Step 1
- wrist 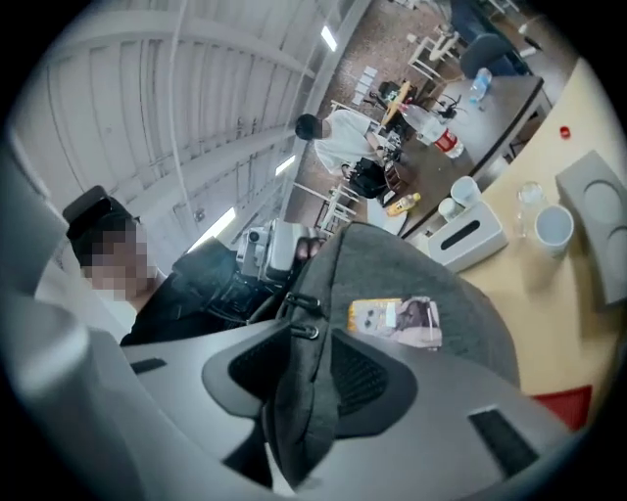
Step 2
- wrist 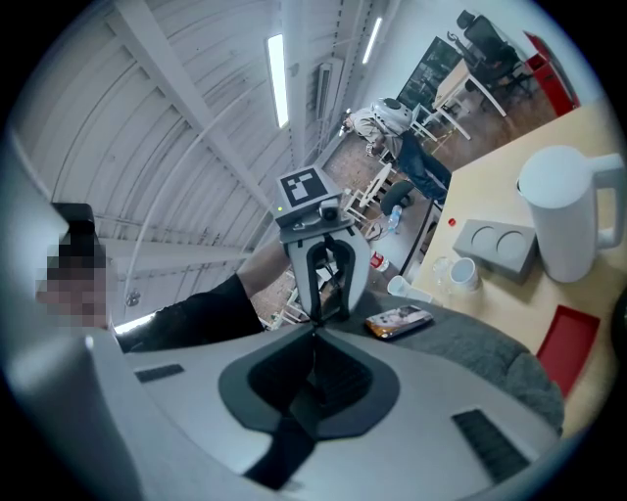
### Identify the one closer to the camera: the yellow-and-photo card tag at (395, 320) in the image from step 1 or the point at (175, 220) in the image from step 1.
The yellow-and-photo card tag at (395, 320) in the image from step 1.

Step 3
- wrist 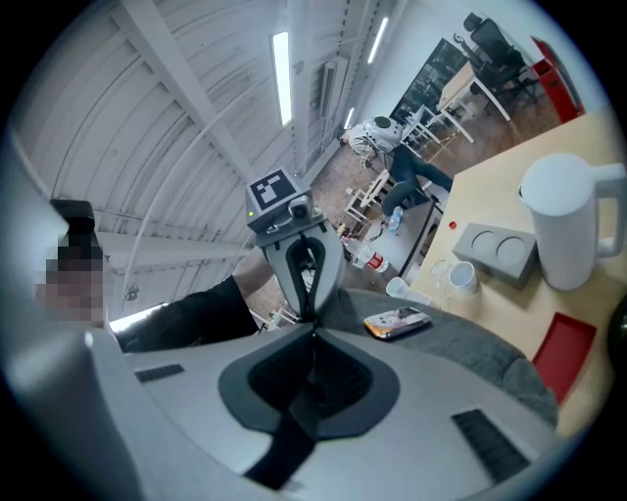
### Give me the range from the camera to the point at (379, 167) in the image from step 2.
396 cm.

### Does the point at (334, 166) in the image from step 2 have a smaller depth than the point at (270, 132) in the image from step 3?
No.

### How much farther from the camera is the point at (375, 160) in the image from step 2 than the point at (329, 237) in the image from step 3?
375 cm.

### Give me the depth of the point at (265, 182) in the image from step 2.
326 cm.

